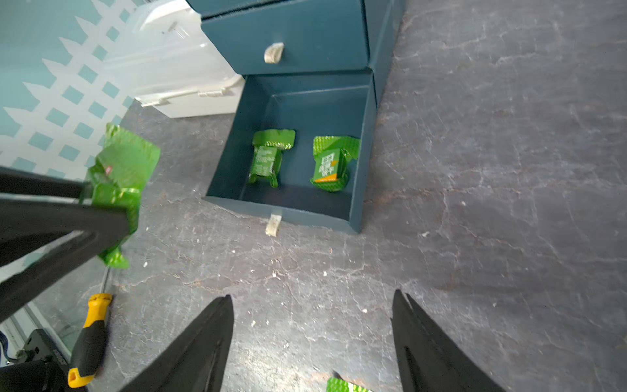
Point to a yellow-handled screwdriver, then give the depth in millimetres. (89, 339), 313 mm
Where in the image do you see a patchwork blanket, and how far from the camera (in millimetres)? not found
